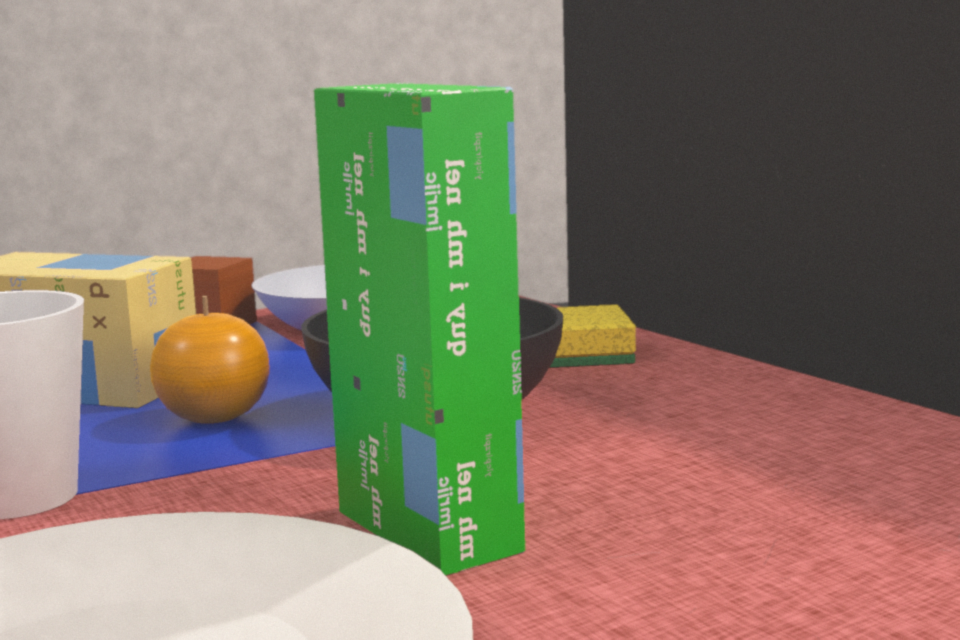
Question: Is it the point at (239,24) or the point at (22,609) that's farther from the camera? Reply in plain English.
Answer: The more distant is the point at (239,24).

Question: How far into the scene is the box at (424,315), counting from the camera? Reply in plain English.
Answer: 46.3cm, roughly.

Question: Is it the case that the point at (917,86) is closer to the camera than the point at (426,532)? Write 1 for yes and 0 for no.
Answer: 0

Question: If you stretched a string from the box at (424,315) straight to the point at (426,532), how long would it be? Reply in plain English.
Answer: Straight line: 8.6cm.

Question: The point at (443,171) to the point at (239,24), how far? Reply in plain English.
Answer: Around 359.7cm, point to point.

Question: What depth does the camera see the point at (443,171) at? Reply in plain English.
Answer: Maybe 45.2cm.

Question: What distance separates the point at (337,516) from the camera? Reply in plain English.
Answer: Depth: 54.7cm.

